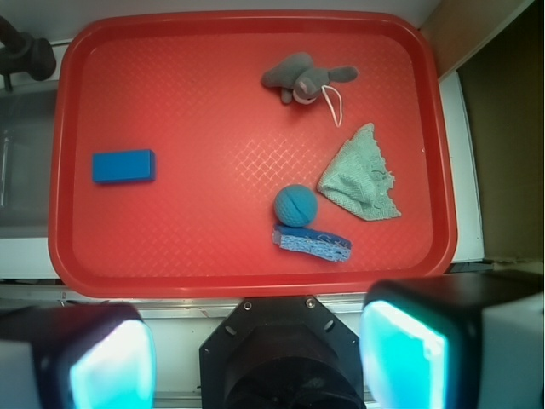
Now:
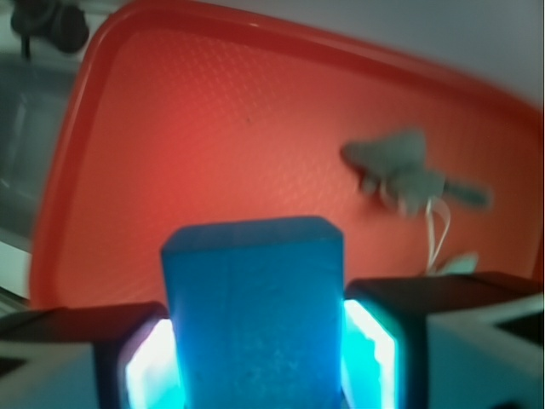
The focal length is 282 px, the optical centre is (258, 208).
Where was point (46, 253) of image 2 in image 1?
[64, 226]
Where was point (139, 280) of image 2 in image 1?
[147, 219]
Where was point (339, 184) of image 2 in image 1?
[267, 103]
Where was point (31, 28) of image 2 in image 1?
[14, 60]
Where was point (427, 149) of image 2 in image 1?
[316, 64]
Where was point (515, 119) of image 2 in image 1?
[367, 29]
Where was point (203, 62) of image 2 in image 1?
[149, 54]
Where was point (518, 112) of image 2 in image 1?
[367, 24]
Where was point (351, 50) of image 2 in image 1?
[245, 18]
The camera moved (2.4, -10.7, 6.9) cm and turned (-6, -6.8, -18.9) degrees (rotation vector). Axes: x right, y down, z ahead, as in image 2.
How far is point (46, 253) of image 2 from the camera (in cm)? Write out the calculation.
Match in image 1: (64, 226)
Lens distortion: too large to triangulate
Depth by eye ≈ 22.3 cm
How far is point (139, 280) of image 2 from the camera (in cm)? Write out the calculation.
Match in image 1: (147, 219)
Lens distortion: small
Without the rotation = (147, 219) rotated by (6, 6.8, 18.9) degrees = (190, 160)
Disparity in y = 160 - 280 = -120 px
Pixels from centre = 160 - 208 = -48 px
Depth = (focal length * move down - pixels from centre * move ahead) / disparity = (282 * (-10.7) - (-48) * 6.9) / (-120) = (-3017.4 - (-331.2)) / (-120) = -2686.2 / (-120) = 22.4 cm
